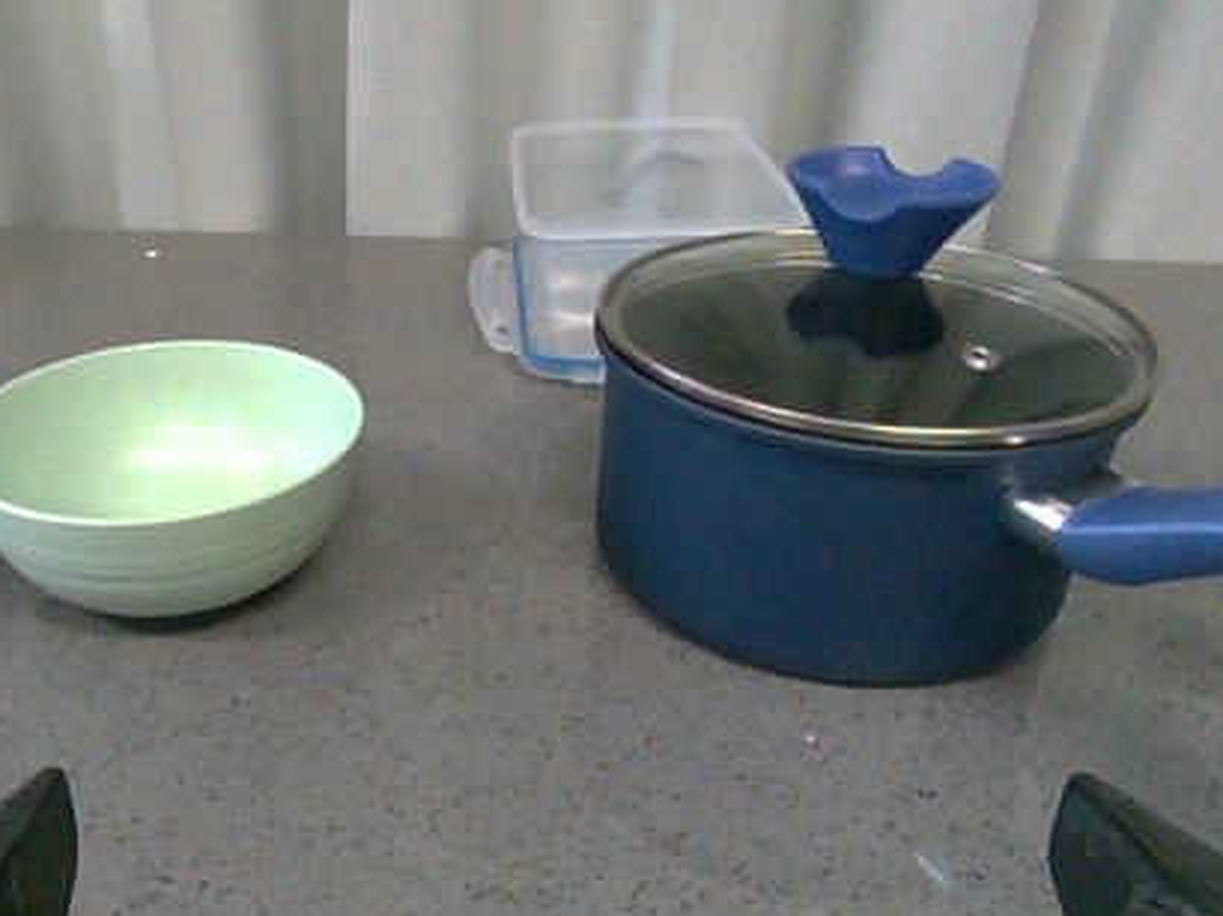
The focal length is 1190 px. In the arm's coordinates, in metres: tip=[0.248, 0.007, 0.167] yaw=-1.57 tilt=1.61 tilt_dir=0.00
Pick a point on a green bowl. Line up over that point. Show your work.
Green bowl: at (153, 478)
Where the gripper would land: below the image
Error right in the image ≈ -0.121 m
Error up in the image ≈ 0.326 m
Image right, in the arm's axes = (cos(yaw), sin(yaw)) = (cos(-1.57), sin(-1.57)) = (0.001, -1.000)
Image up, in the arm's axes = (-sin(yaw), cos(yaw)) = (1.000, 0.001)
Move = error right × image right + error up × image up = -0.121 × (0.001, -1.000) + 0.326 × (1.000, 0.001) = (0.326, 0.121) m
Target = tip + move = (0.248, 0.007) + (0.326, 0.121) = (0.574, 0.128) m
Length of the move = √(0.326² + 0.121²) = 0.348 m
Already lined up (within 0.02 m)? 0.348 ≥ 0.02, so no
